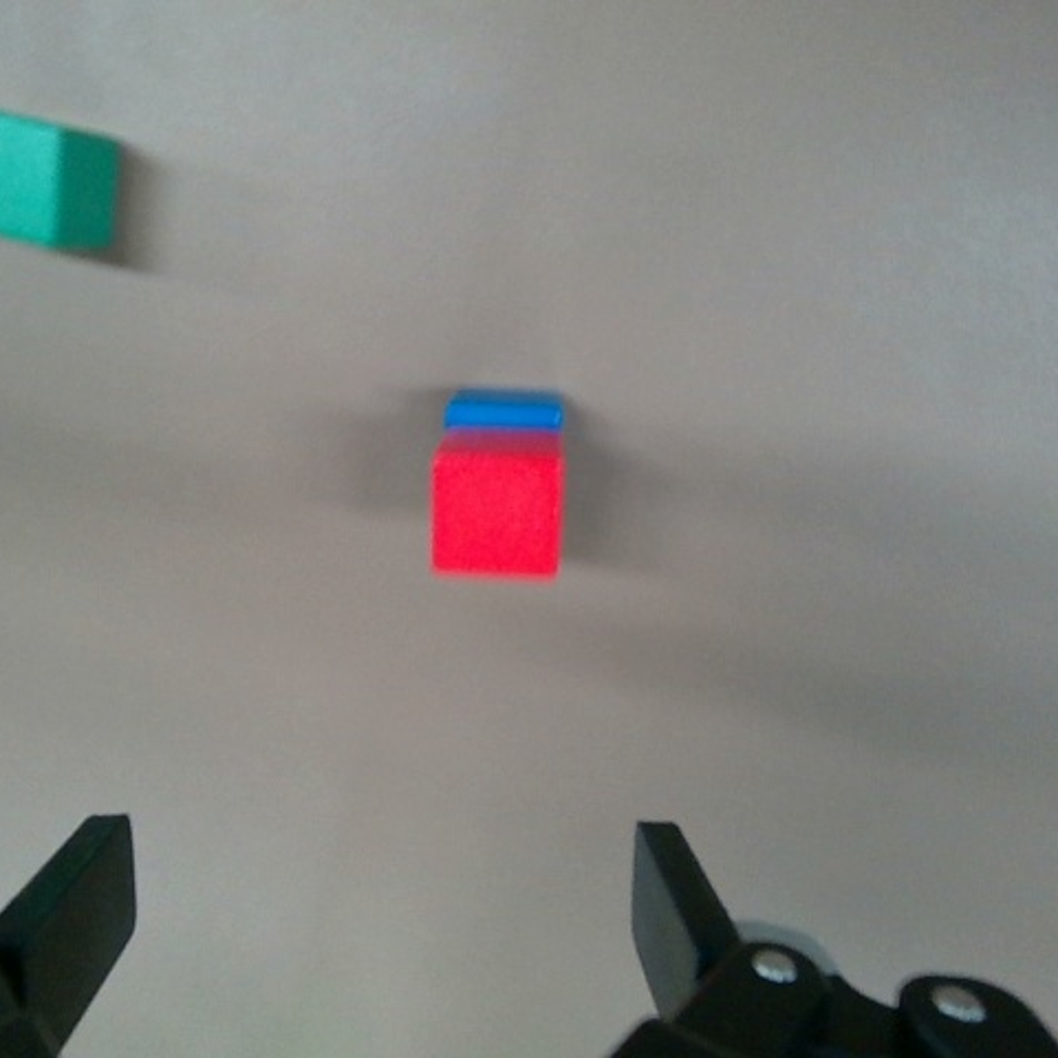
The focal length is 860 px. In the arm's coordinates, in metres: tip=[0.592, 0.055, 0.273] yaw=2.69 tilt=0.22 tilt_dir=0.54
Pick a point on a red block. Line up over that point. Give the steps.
Red block: pixel (499, 508)
Going straight down, the gripper lands at: (471, 555)
Gap right in the picture: about 0.011 m
Gap up in the picture: about 0.019 m
Picture right, in the arm's axes = (cos(yaw), sin(yaw)) = (cos(2.69), sin(2.69)) = (-0.900, 0.436)
Picture up, in the arm's axes = (-sin(yaw), cos(yaw)) = (-0.436, -0.900)
Move = gap right * picture right + gap up * picture up = 0.011 * (-0.900, 0.436) + 0.019 * (-0.436, -0.900) = (-0.018, -0.012) m
Goal = tip + move = (0.592, 0.055) + (-0.018, -0.012) = (0.574, 0.043) m
Length of the move = sqrt((-0.018)^2 + (-0.012)^2) = 0.022 m
Already lined up (within 0.02 m)? 0.022 >= 0.02, so no
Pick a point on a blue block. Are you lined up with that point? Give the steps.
Blue block: pixel (503, 408)
Going straight down, the gripper lands at: (471, 555)
Gap right in the picture: about 0.009 m
Gap up in the picture: about 0.048 m
Picture right, in the arm's axes = (cos(yaw), sin(yaw)) = (cos(2.69), sin(2.69)) = (-0.900, 0.436)
Picture up, in the arm's axes = (-sin(yaw), cos(yaw)) = (-0.436, -0.900)
Move = gap right * picture right + gap up * picture up = 0.009 * (-0.900, 0.436) + 0.048 * (-0.436, -0.900) = (-0.029, -0.039) m
Goal = tip + move = (0.592, 0.055) + (-0.029, -0.039) = (0.563, 0.016) m
Length of the move = sqrt((-0.029)^2 + (-0.039)^2) = 0.049 m
Lined up (within 0.02 m)? 0.049 >= 0.02, so no
